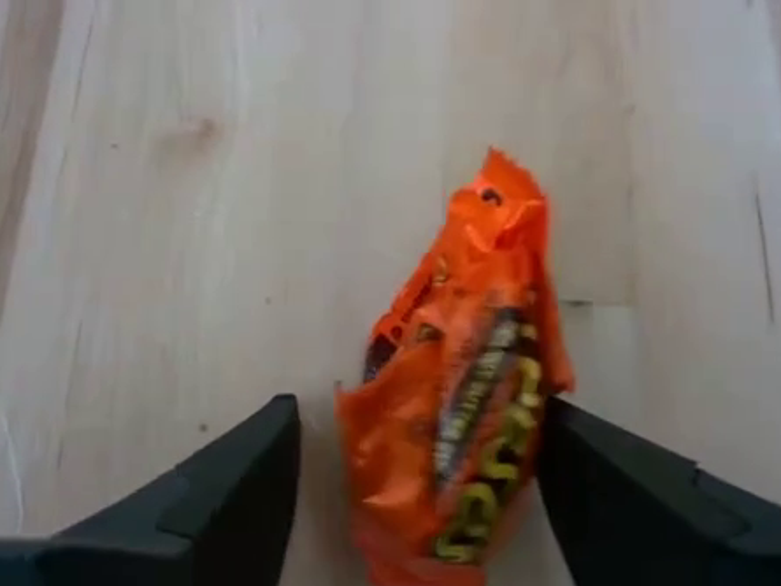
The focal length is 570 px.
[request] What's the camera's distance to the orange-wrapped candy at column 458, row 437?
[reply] The distance from the camera to the orange-wrapped candy is 8.6 centimeters.
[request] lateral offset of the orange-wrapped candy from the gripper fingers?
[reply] The sideways correction needed to align the end effector with the orange-wrapped candy is 0.4 centimeters to the right.
